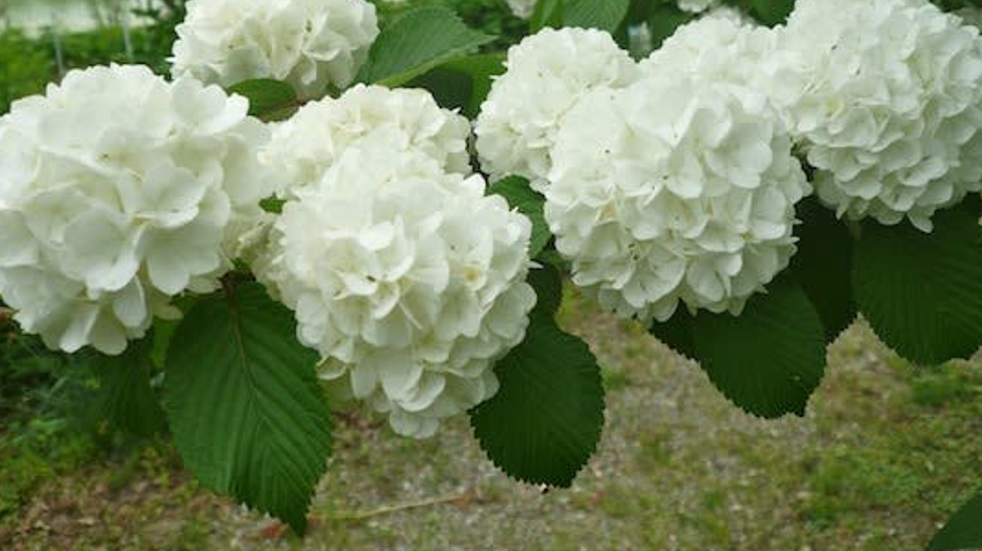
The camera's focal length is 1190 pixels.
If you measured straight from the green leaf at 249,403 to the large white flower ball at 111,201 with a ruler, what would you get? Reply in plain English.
The Euclidean distance from the green leaf at 249,403 to the large white flower ball at 111,201 measures 6.5 centimetres.
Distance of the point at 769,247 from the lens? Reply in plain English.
The camera depth at the point at 769,247 is 35.4 centimetres.
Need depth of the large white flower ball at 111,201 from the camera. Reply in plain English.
The z-distance from the camera to the large white flower ball at 111,201 is 30.8 centimetres.
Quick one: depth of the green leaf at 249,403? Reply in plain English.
Seen from the camera, the green leaf at 249,403 lies at a depth of 31.9 centimetres.
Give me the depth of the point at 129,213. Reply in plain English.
Looking through the camera, the point at 129,213 is about 30.5 centimetres away.
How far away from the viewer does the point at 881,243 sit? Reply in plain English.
The range from the camera to the point at 881,243 is 39.3 centimetres.
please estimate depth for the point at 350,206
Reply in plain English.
Measured from the camera, the point at 350,206 is 32.7 centimetres away.
